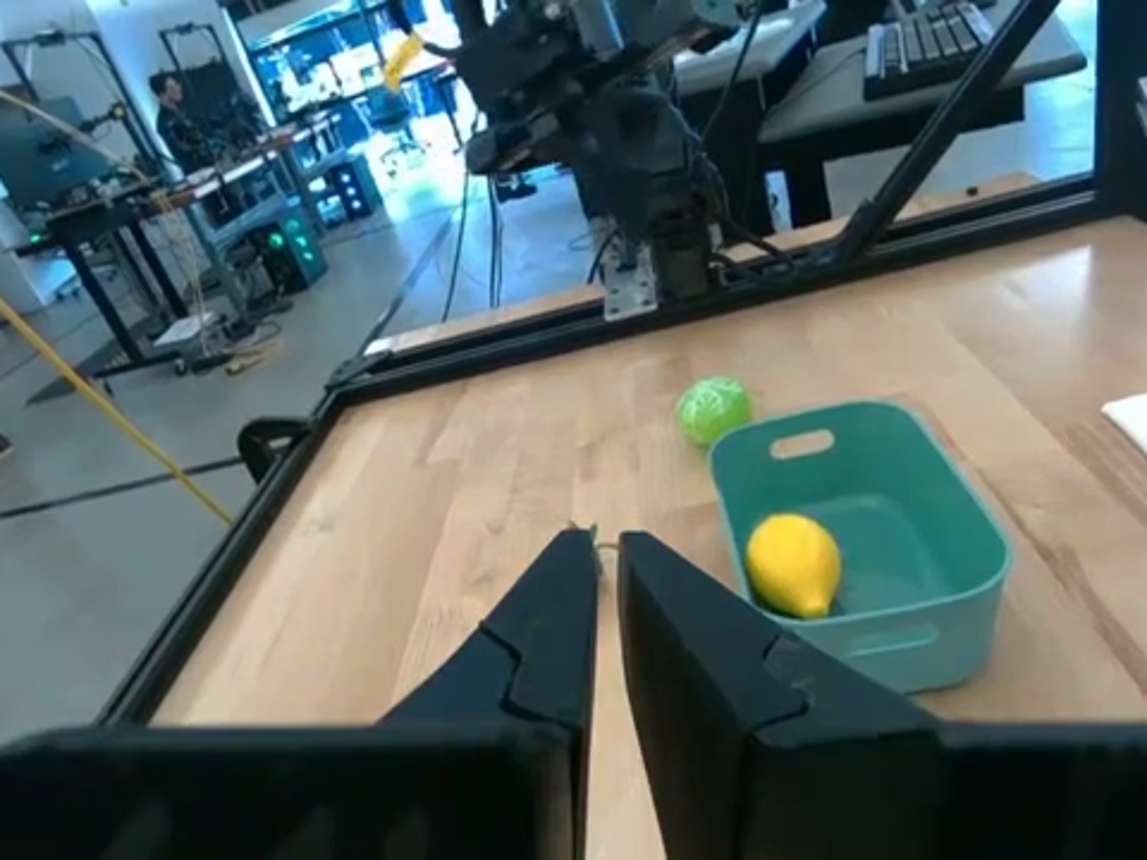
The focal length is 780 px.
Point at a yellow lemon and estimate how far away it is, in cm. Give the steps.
Position in the image: (789, 548)
Endpoints: (746, 566), (839, 566)
Size in pixels = 839 - 746 = 93 px
True size ≈ 4.1 cm
Distance from the camera = focal length * true size / size in pixels = 780 * 4.1 / 93 = 34.4 cm
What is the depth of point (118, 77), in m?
3.867
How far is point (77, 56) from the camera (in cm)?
404.1
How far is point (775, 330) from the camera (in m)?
0.639
